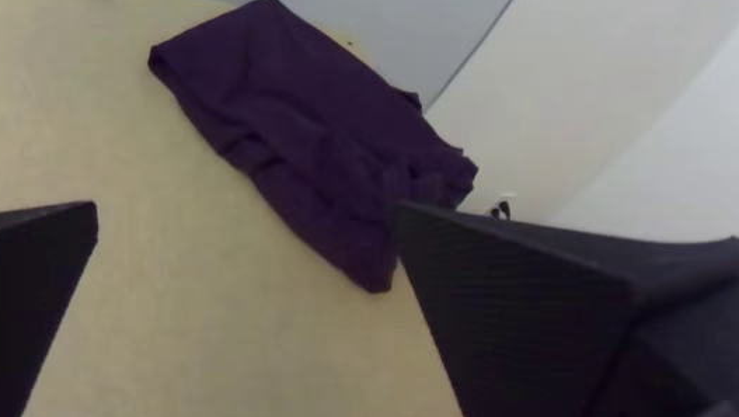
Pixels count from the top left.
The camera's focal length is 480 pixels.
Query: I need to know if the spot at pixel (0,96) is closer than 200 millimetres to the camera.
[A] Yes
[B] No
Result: [B]
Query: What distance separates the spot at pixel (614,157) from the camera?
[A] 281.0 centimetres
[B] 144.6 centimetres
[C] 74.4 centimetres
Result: [B]
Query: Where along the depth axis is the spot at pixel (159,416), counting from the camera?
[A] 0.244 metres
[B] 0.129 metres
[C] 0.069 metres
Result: [A]
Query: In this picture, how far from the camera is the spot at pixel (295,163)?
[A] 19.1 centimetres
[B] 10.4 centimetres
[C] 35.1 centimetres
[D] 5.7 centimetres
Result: [C]
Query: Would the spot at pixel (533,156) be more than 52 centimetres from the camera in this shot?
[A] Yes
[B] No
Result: [A]
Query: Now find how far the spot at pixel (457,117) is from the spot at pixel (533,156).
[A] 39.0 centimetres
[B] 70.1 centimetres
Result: [A]
